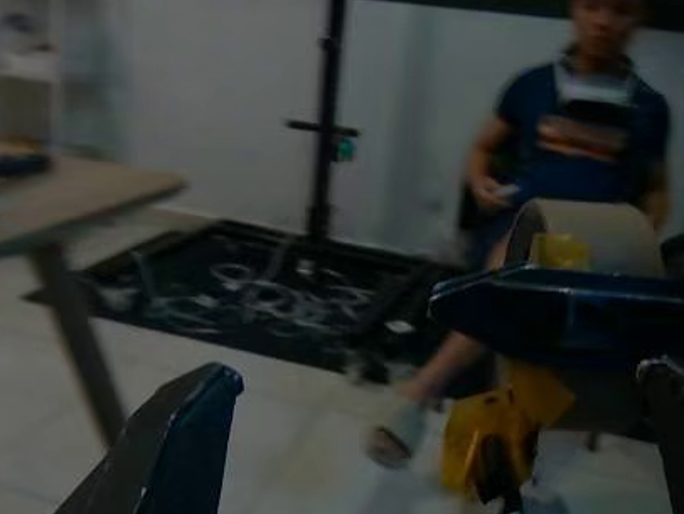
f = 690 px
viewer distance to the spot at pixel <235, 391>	4.0 inches
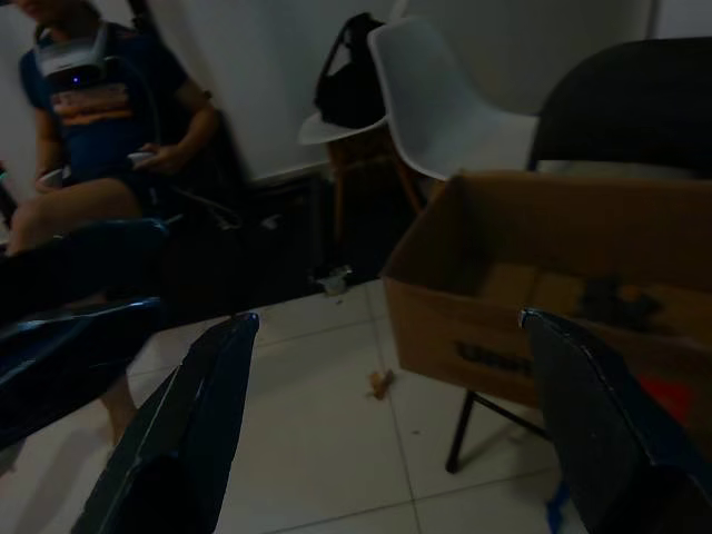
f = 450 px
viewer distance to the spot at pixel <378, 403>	40.4 inches
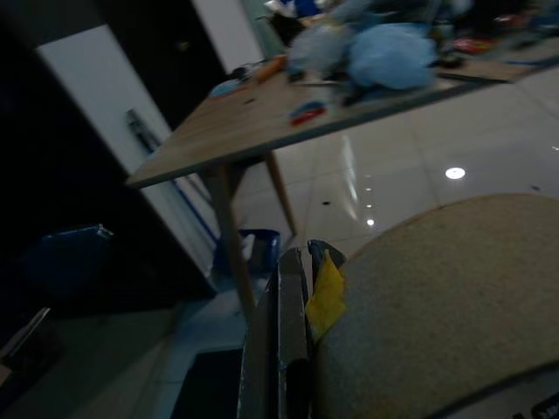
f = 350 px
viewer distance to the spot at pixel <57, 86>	38.6 inches
